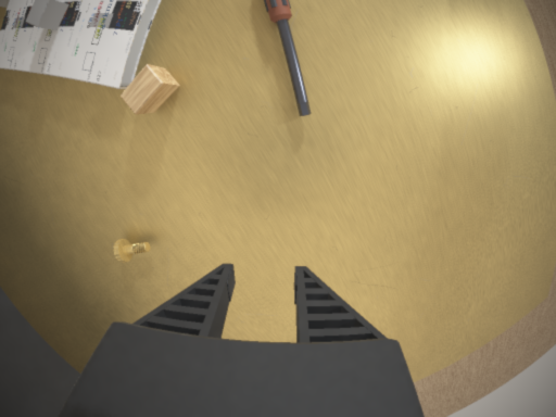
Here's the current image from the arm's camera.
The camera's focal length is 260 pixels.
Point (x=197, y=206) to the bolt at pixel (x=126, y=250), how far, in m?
0.090
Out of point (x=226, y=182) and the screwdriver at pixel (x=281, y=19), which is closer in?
screwdriver at pixel (x=281, y=19)
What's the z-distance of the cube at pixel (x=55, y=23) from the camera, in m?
0.127
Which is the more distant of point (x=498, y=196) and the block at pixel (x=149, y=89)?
point (x=498, y=196)
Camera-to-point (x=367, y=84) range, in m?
0.176
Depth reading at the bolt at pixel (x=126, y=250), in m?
0.223
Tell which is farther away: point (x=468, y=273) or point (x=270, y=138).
point (x=468, y=273)
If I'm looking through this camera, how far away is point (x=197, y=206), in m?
0.220
